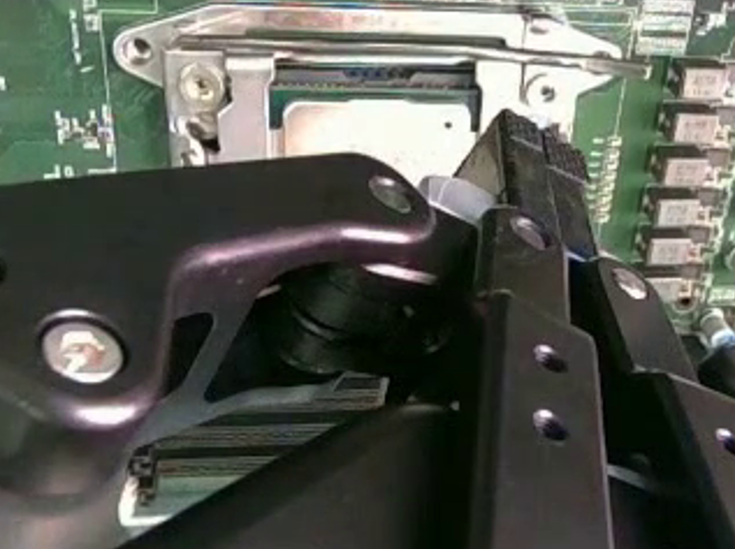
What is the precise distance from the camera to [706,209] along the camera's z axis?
0.21 meters

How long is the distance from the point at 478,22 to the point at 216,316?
0.11 metres

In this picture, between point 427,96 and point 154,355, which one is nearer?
point 154,355

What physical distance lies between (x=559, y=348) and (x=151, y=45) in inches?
4.62

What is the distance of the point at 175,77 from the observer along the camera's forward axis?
0.18 m

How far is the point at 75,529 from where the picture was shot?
7.4cm

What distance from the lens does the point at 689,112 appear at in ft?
0.62

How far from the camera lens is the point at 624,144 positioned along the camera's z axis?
0.20 metres

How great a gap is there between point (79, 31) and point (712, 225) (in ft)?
0.48

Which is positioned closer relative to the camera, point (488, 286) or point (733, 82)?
point (488, 286)

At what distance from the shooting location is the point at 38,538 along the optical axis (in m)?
0.07

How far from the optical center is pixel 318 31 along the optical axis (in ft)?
0.59

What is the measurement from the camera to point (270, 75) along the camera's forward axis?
0.18m

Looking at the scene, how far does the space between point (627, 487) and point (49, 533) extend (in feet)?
0.18

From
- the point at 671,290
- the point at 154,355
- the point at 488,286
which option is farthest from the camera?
the point at 671,290

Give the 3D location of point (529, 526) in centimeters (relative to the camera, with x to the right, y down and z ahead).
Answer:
(1.3, 2.0, 7.3)

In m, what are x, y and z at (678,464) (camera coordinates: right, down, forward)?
(0.031, 0.019, 0.092)

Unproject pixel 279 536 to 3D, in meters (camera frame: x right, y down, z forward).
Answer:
(-0.007, 0.020, 0.073)

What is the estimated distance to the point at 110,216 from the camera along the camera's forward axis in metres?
0.09

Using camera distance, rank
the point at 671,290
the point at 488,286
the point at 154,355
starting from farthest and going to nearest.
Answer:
the point at 671,290 → the point at 488,286 → the point at 154,355

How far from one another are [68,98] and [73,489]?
0.13m

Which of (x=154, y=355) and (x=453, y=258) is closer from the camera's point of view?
(x=154, y=355)
